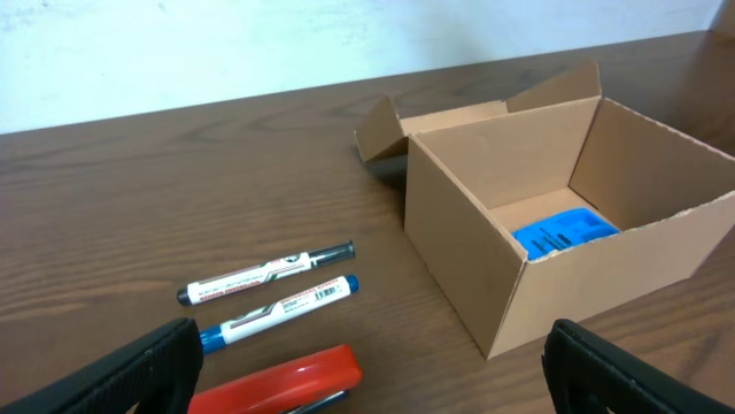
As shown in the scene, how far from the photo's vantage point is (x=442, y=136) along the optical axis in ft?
0.960

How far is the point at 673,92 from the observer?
0.568m

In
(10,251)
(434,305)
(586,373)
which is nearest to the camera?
(586,373)

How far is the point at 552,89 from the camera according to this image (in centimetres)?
36.9

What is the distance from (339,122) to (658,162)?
1.155 ft

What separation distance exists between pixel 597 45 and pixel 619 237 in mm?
715

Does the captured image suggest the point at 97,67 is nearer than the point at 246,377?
No

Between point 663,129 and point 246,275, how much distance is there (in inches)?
13.49

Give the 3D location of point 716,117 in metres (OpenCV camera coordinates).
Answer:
(0.472, -0.123, 0.504)

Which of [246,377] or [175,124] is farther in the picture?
[175,124]

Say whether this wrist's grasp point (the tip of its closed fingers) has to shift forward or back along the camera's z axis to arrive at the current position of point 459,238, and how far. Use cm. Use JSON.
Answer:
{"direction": "forward", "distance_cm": 14.9}

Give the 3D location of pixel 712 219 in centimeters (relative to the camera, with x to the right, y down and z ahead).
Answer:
(21.1, 0.7, 22.7)

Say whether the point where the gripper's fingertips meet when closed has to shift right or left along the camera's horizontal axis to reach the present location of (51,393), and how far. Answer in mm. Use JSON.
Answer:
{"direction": "left", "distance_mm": 50}

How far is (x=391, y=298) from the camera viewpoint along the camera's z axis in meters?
0.287

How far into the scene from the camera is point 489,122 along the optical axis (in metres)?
0.301

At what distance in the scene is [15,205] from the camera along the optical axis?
0.378 meters

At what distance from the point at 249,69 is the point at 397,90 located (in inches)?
8.88

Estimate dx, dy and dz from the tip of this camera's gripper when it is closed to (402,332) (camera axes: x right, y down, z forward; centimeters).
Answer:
(2.4, 5.5, 16.9)

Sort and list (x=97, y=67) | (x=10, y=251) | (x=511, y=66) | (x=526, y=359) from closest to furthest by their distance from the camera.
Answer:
(x=526, y=359) → (x=10, y=251) → (x=97, y=67) → (x=511, y=66)

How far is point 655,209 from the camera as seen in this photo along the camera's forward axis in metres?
0.305

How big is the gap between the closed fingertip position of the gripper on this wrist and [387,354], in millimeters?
170

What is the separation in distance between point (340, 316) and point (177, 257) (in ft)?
0.514

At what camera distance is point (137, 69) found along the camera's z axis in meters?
0.502

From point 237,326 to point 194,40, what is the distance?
1.384ft

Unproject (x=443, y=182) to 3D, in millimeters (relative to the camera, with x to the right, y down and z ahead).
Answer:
(49, -17, 246)

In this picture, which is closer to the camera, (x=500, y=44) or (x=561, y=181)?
(x=561, y=181)

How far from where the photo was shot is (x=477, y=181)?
0.335m
